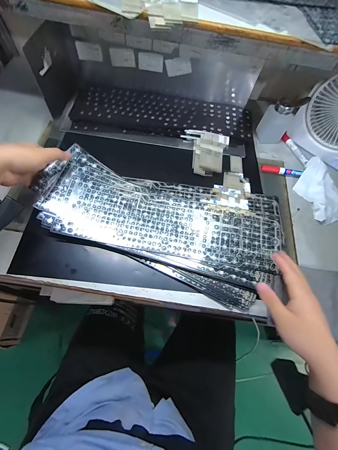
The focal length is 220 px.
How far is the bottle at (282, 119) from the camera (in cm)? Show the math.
Edges: (306, 97), (271, 144)
Real size ≈ 14.4 cm
Size in pixels = √((306 − 271)² + (144 − 97)²) = 59 px
Distance from the camera = focal length × real size / size in pixels = 220 × 14.4 / 59 = 53.7 cm
